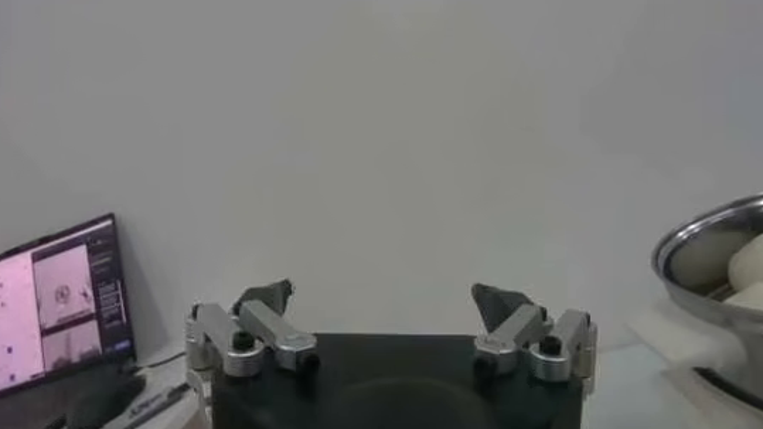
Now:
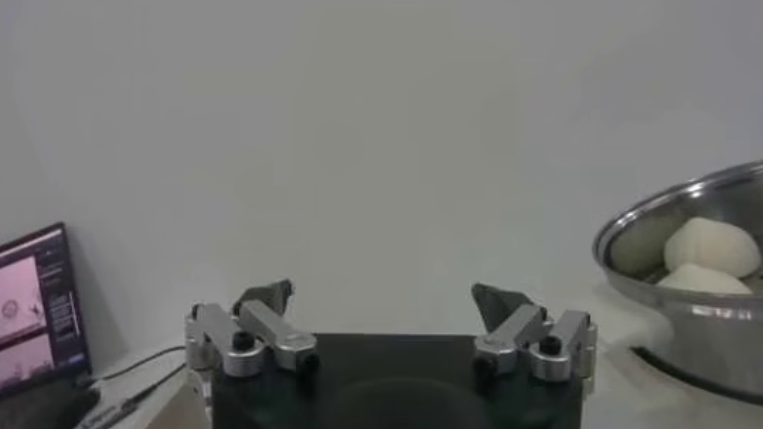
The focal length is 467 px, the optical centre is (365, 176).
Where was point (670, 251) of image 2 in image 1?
[735, 267]
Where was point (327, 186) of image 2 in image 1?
[370, 186]
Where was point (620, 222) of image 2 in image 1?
[681, 235]
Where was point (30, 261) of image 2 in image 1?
[82, 249]
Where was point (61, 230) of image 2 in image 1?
[111, 220]
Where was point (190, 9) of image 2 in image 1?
[241, 8]
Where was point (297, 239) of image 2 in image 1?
[339, 239]
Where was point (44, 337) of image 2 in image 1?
[93, 323]
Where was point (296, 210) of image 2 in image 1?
[338, 209]
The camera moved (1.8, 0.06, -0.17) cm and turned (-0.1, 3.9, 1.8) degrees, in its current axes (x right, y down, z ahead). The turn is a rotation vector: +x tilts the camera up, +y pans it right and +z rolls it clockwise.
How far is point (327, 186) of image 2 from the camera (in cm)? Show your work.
Match in image 1: (370, 186)
Lens distortion: small
With the camera's turn undone = (370, 186) rotated by (0.1, -3.9, -1.8) degrees = (338, 186)
Parallax in x = 338 - 327 = 11 px
Pixels from centre = 338 - 365 = -27 px
Depth = (focal length · move right - pixels from centre · move ahead) / parallax = (467 · 1.8 - (-27) · (-0.17)) / 11 = (840.6 - 4.59) / 11 = 836.01 / 11 = 76.0 cm
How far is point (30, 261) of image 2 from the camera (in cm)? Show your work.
Match in image 1: (82, 249)
Lens distortion: small
With the camera's turn undone = (82, 249) rotated by (0.1, -3.9, -1.8) degrees = (39, 261)
Parallax in x = 39 - 30 = 9 px, too small to triangulate
Depth ≈ 80.8 cm
